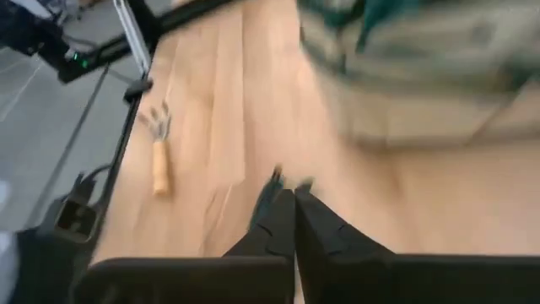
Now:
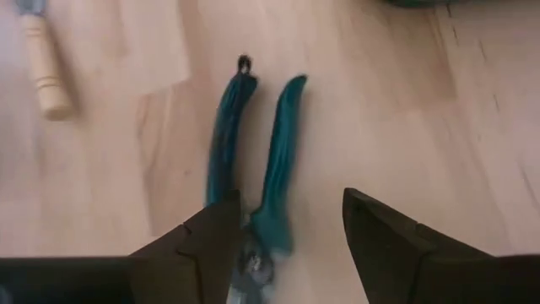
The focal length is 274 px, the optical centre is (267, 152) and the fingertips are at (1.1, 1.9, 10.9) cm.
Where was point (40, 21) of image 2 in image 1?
[163, 145]
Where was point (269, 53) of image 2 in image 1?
[293, 168]
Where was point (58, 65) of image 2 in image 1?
[167, 168]
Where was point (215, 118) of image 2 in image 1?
[255, 203]
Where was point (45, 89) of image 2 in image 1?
[157, 179]
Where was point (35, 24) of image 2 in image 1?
[160, 147]
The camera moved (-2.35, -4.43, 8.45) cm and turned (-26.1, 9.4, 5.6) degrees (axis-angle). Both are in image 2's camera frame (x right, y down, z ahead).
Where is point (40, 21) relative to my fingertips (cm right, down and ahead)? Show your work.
In image 1: (163, 145)
Lens distortion: small
Corrected for the turn = (163, 145) rotated by (26.1, -9.4, -5.6) degrees = (83, 18)
Shift in x = 83 - 40 = 43 px
Pixels from centre = 83 - 267 = -184 px
Depth = (focal length * move right - pixels from centre * move ahead) / shift = (274 * (-2.35) - (-184) * 8.45) / 43 = (-643.9 - (-1554.8)) / 43 = 910.9 / 43 = 21.2 cm
Right of the camera ~ -17.8 cm
Down from the camera ~ -10.2 cm
Offset = (right, down, depth) - fingertips = (-17.8, -10.2, 21.2) - (1.1, 1.9, 10.9) = (-18.9, -12.1, 10.3) cm
Between the fingers? no
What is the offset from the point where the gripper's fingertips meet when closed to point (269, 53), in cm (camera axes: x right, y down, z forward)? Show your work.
In image 1: (293, 168)
Lens distortion: small
Corrected for the turn = (293, 168) rotated by (26.1, -9.4, -5.6) degrees = (242, 36)
Shift in x = 242 - 269 = -27 px
Pixels from centre = 242 - 267 = -25 px
Depth = (focal length * move right - pixels from centre * move ahead) / shift = (274 * (-2.35) - (-25) * 8.45) / (-27) = (-643.9 - (-211.25)) / (-27) = -432.65 / (-27) = 16.0 cm
Right of the camera = (x - centre x) * depth / focal length = (269 - 267) * 16.0 / 274 = 0.1 cm
Down from the camera = (y - centre y) * depth / focal length = (53 - 152) * 16.0 / 274 = -5.8 cm
Offset = (right, down, depth) - fingertips = (0.1, -5.8, 16.0) - (1.1, 1.9, 10.9) = (-1.0, -7.7, 5.1) cm
Between the fingers? no
